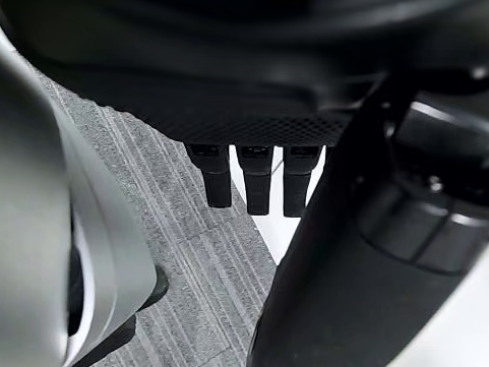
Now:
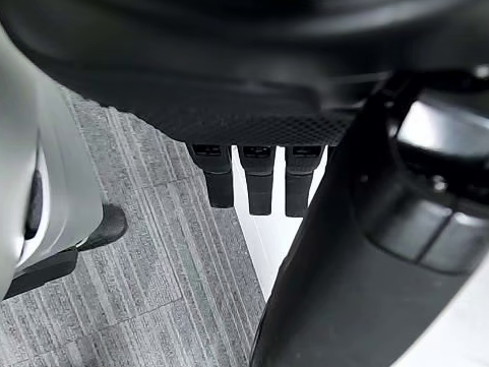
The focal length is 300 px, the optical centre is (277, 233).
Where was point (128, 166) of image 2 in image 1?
[161, 224]
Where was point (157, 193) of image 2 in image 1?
[191, 246]
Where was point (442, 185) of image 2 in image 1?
on the gripper
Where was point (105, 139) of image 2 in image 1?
[137, 204]
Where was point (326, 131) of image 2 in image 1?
on the gripper
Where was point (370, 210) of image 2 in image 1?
on the gripper
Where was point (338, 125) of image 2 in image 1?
on the gripper
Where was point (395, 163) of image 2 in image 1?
on the gripper
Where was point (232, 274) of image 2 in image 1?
hidden
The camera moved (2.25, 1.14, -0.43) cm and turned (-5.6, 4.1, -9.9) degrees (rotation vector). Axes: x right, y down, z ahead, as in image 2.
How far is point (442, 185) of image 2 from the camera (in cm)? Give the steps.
In image 1: it moves with the camera, so can't triangulate
Depth ~ 4.4 cm
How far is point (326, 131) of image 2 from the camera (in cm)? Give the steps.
In image 1: it moves with the camera, so can't triangulate
Depth ~ 7.9 cm
